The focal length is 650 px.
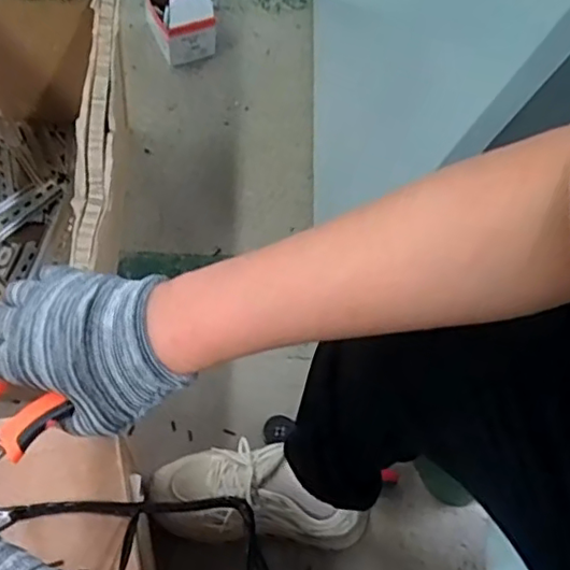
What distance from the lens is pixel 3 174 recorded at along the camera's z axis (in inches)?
35.29

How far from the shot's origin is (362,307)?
357 millimetres

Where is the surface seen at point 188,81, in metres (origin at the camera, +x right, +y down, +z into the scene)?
(-0.154, -0.321, 1.049)

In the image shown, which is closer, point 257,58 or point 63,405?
point 63,405

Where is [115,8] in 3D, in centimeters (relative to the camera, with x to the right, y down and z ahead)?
(-19.8, -32.0, 76.7)

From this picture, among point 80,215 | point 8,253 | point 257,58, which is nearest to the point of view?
point 80,215

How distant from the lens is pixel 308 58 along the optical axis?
1.114m

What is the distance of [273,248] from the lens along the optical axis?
14.62 inches

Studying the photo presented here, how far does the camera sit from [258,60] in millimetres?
1089

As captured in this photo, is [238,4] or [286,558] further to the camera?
[238,4]

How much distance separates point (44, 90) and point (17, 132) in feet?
0.282

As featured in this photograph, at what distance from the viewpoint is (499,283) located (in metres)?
0.347

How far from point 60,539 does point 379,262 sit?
0.996ft

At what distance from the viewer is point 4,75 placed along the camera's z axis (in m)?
0.869

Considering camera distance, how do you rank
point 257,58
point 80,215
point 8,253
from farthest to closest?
point 257,58
point 8,253
point 80,215

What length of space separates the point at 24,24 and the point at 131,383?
62.1 cm

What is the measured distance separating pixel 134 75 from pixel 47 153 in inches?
7.94

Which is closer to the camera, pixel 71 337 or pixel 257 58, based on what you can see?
pixel 71 337

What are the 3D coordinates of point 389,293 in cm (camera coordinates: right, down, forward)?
(5.5, 0.5, 35.3)

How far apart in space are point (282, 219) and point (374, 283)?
24.05 inches

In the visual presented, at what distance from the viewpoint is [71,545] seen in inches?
17.64

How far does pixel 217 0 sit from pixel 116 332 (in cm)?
93.3

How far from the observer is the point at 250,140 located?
3.339 feet
